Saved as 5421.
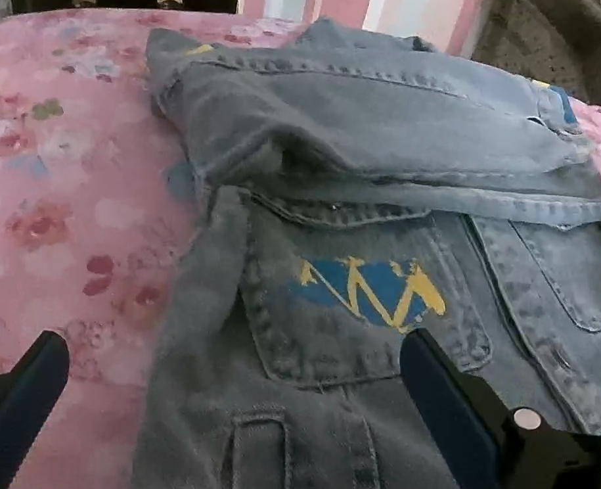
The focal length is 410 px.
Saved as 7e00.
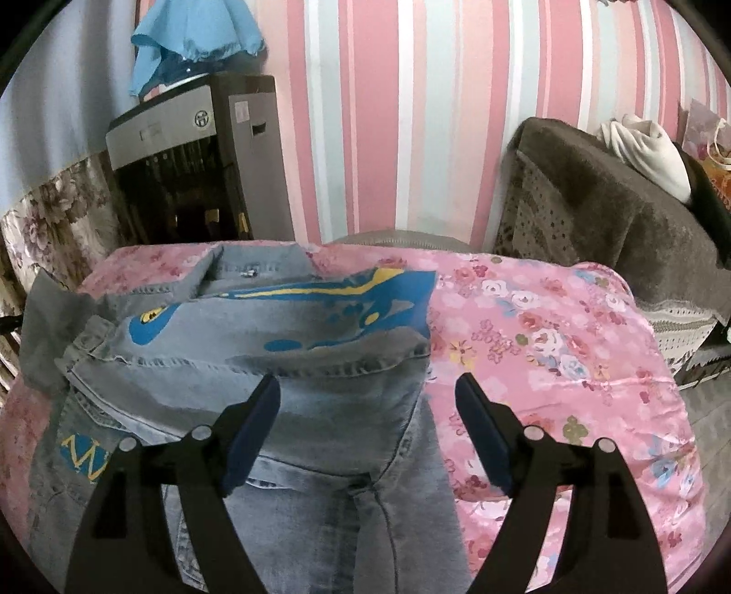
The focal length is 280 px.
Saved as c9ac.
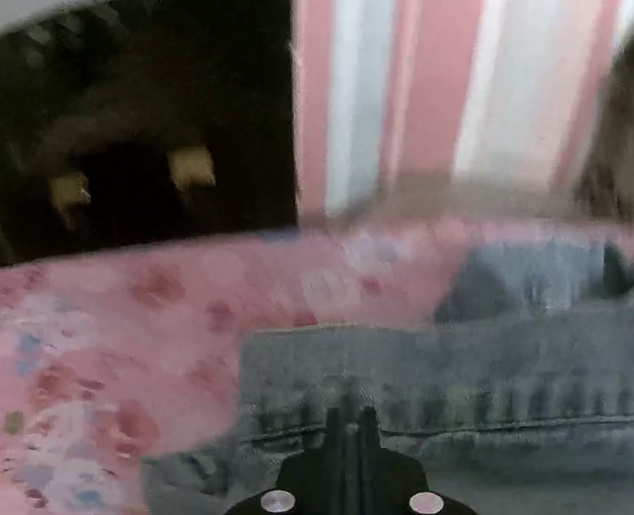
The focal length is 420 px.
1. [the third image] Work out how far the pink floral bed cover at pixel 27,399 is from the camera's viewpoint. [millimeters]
approximately 182 mm
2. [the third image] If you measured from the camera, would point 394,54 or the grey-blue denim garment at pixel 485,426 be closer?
the grey-blue denim garment at pixel 485,426
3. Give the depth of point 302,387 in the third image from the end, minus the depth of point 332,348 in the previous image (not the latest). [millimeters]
-44 mm
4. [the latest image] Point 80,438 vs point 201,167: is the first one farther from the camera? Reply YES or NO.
NO
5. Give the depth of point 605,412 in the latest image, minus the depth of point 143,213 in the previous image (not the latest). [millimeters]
-386 mm
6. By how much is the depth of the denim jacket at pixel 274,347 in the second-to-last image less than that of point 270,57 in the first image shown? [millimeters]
43 mm
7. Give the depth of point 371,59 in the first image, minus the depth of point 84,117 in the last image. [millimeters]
-57 mm
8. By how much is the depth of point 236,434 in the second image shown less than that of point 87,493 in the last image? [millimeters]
76 mm
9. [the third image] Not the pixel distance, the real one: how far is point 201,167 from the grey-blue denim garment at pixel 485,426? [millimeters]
approximately 353 mm
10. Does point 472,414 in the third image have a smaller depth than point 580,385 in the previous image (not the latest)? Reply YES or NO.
YES
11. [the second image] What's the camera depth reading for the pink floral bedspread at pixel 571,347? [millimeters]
approximately 236 mm
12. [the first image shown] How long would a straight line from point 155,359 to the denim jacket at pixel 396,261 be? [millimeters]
approximately 135 mm
